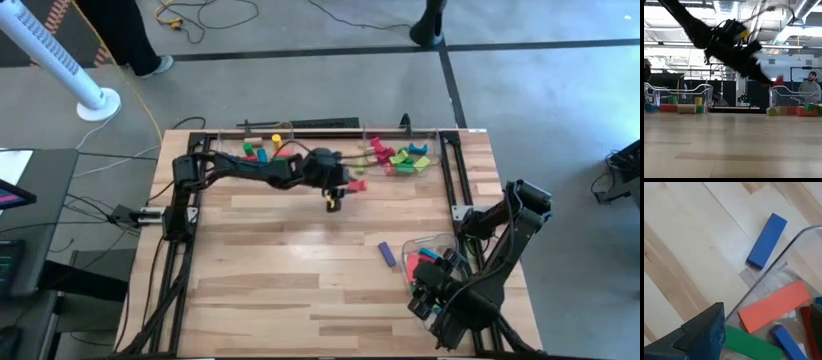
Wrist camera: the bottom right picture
Along the viewing direction, how far away is the blue bar at 766,239?

0.255 meters

Depth estimate for pixel 781,211, please.

0.278 meters

Is distance camera to pixel 756,185 smaller than 0.1 meters? (yes/no)

no

From this vantage point, how far off is pixel 731,190?

0.278 meters

